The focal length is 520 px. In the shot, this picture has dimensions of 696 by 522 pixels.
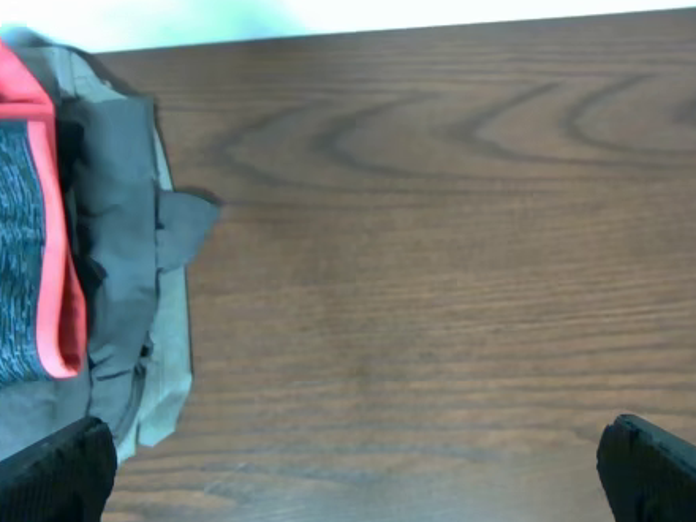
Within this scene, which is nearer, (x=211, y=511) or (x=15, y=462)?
(x=15, y=462)

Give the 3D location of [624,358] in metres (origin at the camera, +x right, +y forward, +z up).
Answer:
(0.206, 0.376, -0.073)

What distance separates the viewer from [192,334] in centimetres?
36.7

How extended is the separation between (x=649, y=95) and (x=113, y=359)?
1.531 feet

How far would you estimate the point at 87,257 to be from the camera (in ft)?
1.095

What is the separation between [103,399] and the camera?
0.313m

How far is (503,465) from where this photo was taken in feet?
1.162

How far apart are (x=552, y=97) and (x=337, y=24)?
0.623 feet

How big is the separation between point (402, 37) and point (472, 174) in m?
0.135

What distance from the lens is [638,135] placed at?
0.423 meters

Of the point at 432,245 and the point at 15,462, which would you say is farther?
the point at 432,245

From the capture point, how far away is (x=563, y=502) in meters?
0.350

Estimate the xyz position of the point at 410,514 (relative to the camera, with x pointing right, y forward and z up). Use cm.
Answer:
(4.2, 34.4, -17.1)

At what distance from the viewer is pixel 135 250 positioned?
344 millimetres

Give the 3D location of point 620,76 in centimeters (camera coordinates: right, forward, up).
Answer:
(23.6, 43.5, 15.9)

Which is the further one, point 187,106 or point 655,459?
point 187,106

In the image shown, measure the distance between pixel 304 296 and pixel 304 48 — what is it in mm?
209

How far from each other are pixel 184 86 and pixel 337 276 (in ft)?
0.649

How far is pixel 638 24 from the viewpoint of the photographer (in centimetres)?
44.9

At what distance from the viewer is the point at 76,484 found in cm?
8.4

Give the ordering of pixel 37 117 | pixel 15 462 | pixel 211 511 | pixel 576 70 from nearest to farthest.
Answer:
pixel 15 462, pixel 37 117, pixel 211 511, pixel 576 70

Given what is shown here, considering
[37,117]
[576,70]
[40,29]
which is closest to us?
[37,117]

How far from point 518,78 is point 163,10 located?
0.286 meters
